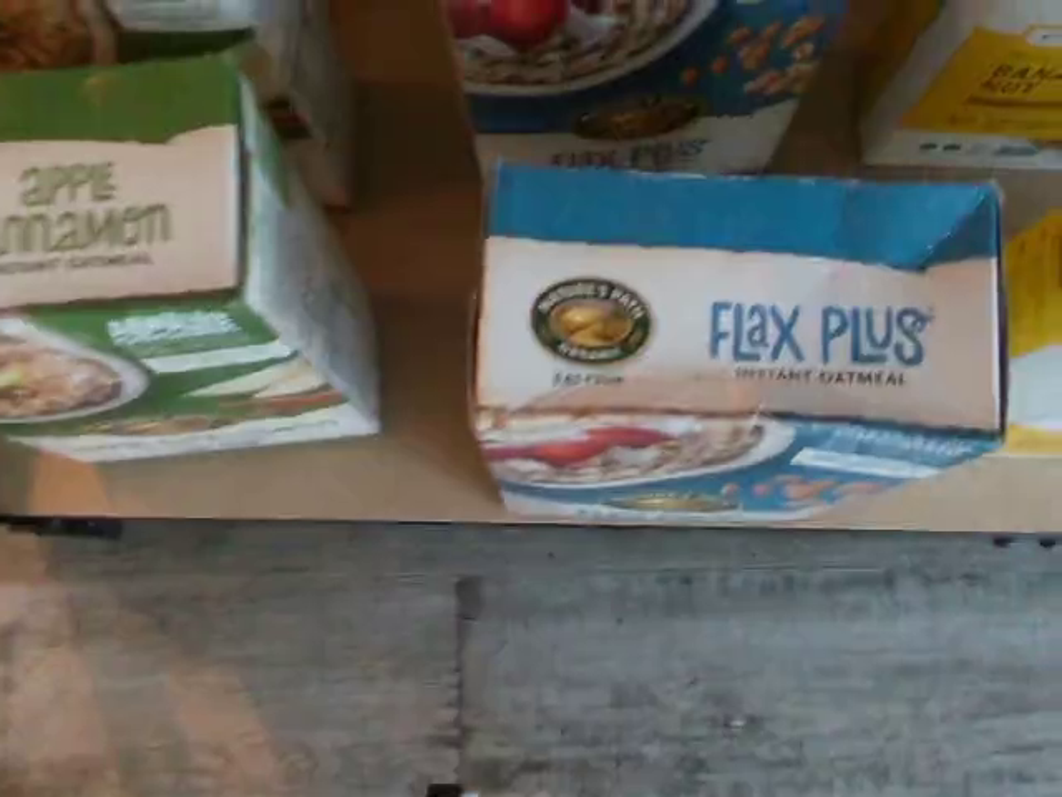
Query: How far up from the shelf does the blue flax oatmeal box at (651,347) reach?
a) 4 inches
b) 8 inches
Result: b
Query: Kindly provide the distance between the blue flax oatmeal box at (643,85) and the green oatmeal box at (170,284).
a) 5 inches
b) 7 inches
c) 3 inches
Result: b
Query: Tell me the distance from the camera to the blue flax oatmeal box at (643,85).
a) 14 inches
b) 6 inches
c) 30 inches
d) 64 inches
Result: a
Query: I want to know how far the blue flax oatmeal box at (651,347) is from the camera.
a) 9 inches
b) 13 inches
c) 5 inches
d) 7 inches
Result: a
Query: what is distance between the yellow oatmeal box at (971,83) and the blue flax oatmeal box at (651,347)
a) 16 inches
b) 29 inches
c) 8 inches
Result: c
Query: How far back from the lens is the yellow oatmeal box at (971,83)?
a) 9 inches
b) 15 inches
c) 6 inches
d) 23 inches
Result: b
